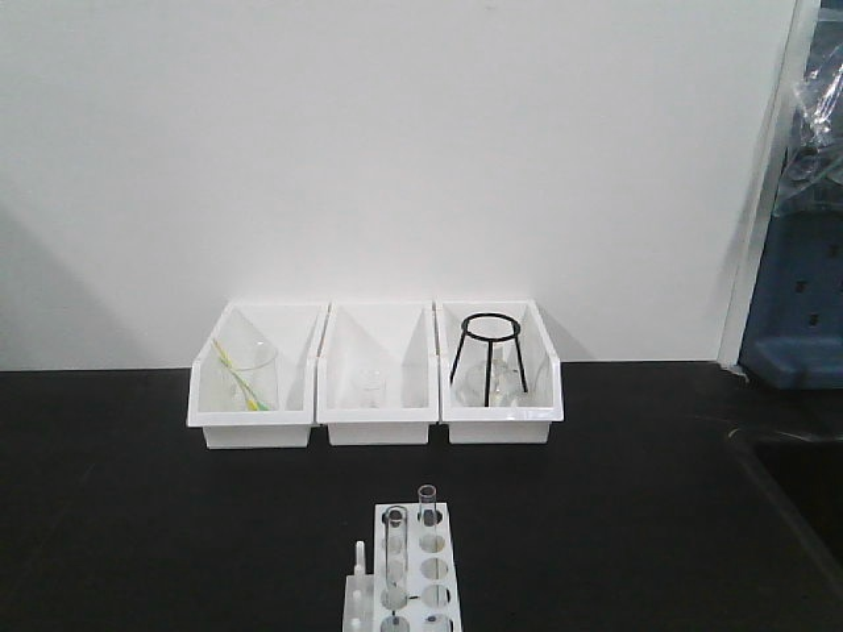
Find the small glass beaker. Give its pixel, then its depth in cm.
(368, 386), 95.7 cm
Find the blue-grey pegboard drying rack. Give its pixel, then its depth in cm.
(793, 336), 100.8 cm
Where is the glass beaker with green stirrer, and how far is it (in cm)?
(254, 366), 100.4 cm
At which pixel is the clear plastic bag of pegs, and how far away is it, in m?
(812, 181), 0.845 m
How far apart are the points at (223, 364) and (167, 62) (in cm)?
40.6
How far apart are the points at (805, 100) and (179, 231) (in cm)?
87.5
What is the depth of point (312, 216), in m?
0.940
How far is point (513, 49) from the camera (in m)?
0.857
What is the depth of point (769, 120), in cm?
89.7
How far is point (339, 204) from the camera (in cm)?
93.6
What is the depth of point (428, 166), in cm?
91.8
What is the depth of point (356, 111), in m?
0.882
